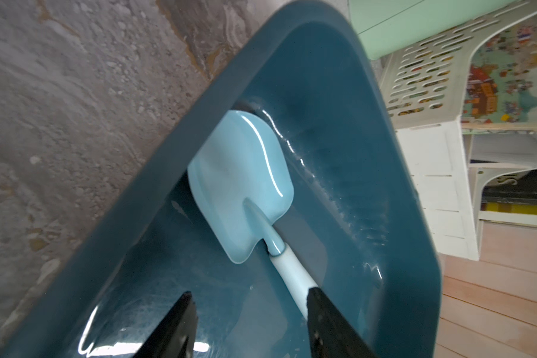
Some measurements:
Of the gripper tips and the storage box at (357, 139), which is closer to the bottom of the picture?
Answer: the gripper tips
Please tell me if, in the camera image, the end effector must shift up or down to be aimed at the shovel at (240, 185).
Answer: up
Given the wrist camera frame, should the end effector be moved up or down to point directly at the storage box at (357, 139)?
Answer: up
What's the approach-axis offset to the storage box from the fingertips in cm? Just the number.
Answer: 8
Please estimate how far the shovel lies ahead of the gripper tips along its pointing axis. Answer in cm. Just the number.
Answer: 6
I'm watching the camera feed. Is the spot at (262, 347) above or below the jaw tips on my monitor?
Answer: below
